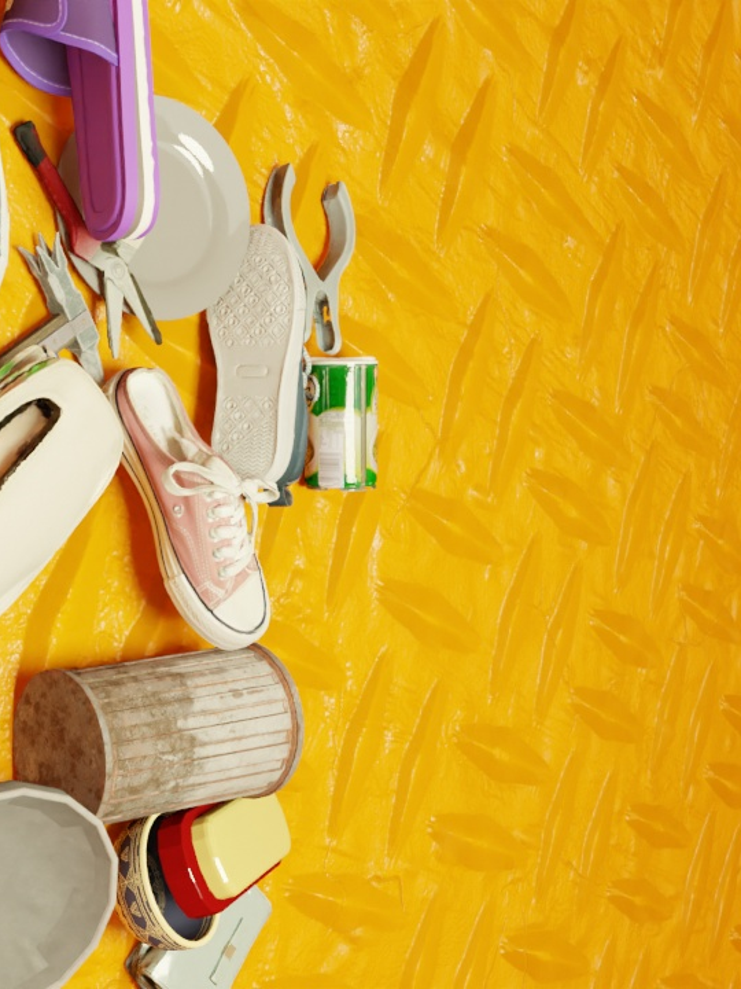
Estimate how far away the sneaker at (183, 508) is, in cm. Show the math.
Edge pixels: (158, 368), (252, 643)
Actual span parallel to the image plane ~ 22.7 cm
Span in the image = sqrt((252 - 158)**2 + (643 - 368)**2) = 291 px
Focal length ~ 1260 px
Distance = focal length * actual span / span in the image = 1260 * 22.7 / 291 = 98.3 cm
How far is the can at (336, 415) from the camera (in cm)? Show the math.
Edge pixels: (343, 357), (340, 490)
Actual span parallel to the image plane ~ 12.2 cm
Span in the image = sqrt((343 - 340)**2 + (490 - 357)**2) = 133 px
Distance = focal length * actual span / span in the image = 1260 * 12.2 / 133 = 115.6 cm
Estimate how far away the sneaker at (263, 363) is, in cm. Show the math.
Edge pixels: (274, 229), (274, 504)
Actual span parallel to the image plane ~ 23.4 cm
Span in the image = 504 - 229 = 275 px
Distance = focal length * actual span / span in the image = 1260 * 23.4 / 275 = 107.2 cm
